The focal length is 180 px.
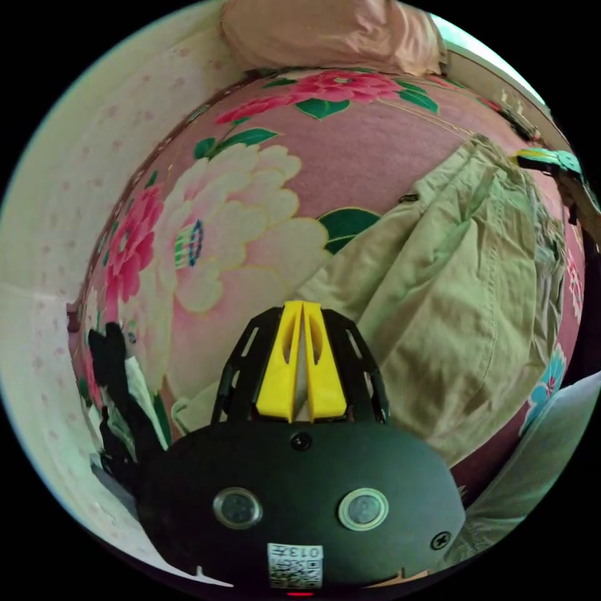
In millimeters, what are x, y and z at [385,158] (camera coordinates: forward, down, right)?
(212, -244, 137)

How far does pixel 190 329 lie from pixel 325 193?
311mm

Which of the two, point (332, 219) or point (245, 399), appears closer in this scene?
point (245, 399)

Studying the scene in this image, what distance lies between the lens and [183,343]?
27.2 centimetres

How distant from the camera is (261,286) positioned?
237 millimetres

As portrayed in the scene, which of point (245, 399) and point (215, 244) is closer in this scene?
point (245, 399)

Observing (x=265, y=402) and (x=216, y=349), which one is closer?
(x=265, y=402)

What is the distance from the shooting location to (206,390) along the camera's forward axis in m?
0.217

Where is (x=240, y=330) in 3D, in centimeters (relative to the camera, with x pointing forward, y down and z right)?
(23.7, 3.5, -8.8)

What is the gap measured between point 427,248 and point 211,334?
30.4 centimetres

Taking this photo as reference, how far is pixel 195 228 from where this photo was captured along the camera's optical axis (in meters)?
0.306

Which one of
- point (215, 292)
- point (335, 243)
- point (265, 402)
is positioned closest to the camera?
point (265, 402)

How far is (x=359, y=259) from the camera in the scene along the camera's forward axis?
0.181 meters

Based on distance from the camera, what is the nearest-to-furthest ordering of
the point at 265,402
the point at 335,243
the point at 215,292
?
the point at 265,402, the point at 335,243, the point at 215,292

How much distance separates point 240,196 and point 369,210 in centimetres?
22.9

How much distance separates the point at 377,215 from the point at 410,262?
95mm

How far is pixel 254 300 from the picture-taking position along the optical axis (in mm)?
237

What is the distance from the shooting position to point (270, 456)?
41 millimetres

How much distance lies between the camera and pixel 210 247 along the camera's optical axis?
28.2cm

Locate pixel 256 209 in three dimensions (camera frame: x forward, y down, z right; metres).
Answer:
(0.262, -0.159, -0.077)

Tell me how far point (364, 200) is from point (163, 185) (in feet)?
2.197

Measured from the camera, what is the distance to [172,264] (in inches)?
12.37

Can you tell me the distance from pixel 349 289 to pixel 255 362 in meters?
0.135
